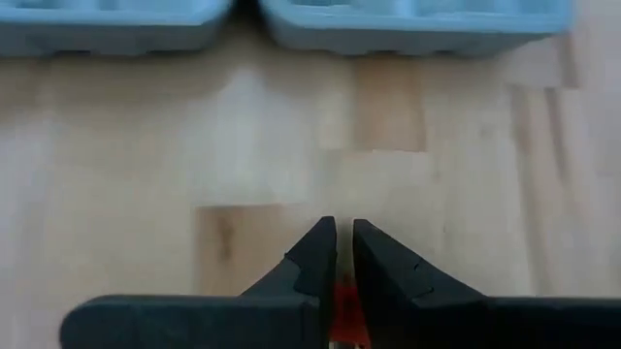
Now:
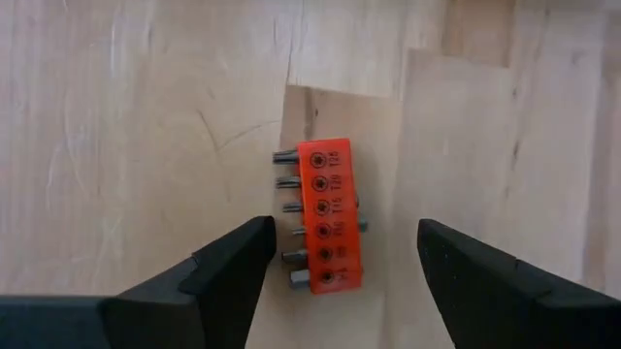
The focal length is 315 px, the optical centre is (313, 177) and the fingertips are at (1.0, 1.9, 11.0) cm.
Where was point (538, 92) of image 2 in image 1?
[457, 169]
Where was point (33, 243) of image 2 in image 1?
out of view
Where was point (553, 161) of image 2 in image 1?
[485, 233]
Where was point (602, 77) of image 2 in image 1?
[515, 143]
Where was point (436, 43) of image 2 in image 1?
[348, 139]
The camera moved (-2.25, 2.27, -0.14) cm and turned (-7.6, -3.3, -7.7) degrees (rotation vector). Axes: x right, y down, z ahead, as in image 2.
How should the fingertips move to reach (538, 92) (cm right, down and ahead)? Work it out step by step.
Same point in image 1: (457, 169)
Lens distortion: small
With the camera's turn undone = (457, 169) rotated by (7.6, 3.3, 7.7) degrees = (483, 148)
Disparity in y = 148 - 92 = 56 px
Pixels from centre = 148 - 177 = -29 px
Depth = (focal length * move down - pixels from centre * move ahead) / disparity = (315 * 2.27 - (-29) * (-0.14)) / 56 = (715.05 - 4.06) / 56 = 710.99 / 56 = 12.7 cm
Right of the camera = (x - centre x) * depth / focal length = (538 - 313) * 12.7 / 315 = 9.1 cm
Down from the camera = (y - centre y) * depth / focal length = (92 - 177) * 12.7 / 315 = -3.4 cm
Offset = (right, down, depth) - fingertips = (9.1, -3.4, 12.7) - (1.0, 1.9, 11.0) = (8.1, -5.3, 1.7) cm
Would closing now pinch that exact spot? no
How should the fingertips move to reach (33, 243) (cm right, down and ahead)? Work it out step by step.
Same point in image 1: out of view, so can't triangulate
Depth ~ 9.3 cm
Right of the camera ~ -8.4 cm
Down from the camera ~ 2.0 cm
Offset = (right, down, depth) - fingertips = (-8.4, 2.0, 9.3) - (1.0, 1.9, 11.0) = (-9.4, 0.1, -1.7) cm
Would closing now pinch that exact spot? no
